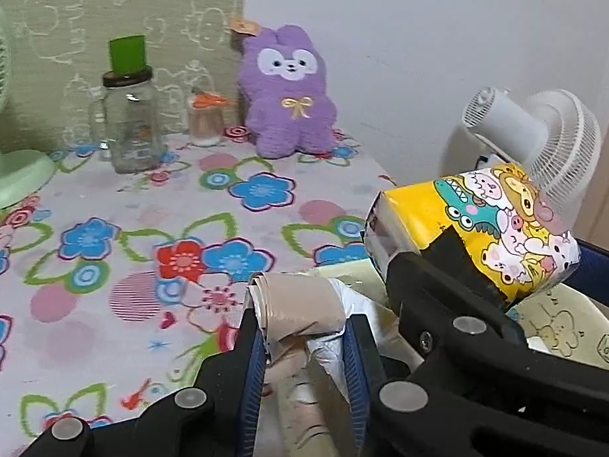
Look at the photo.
With the camera looking straight north, which compass direction, west or east, leads from the plush @ (291, 115) toward the green cap @ (126, 49)?
west
Suppose the green cap @ (126, 49) and the plush @ (291, 115) switched positions. On which side of the green cap @ (126, 49) would the plush @ (291, 115) then be, right or left?
left
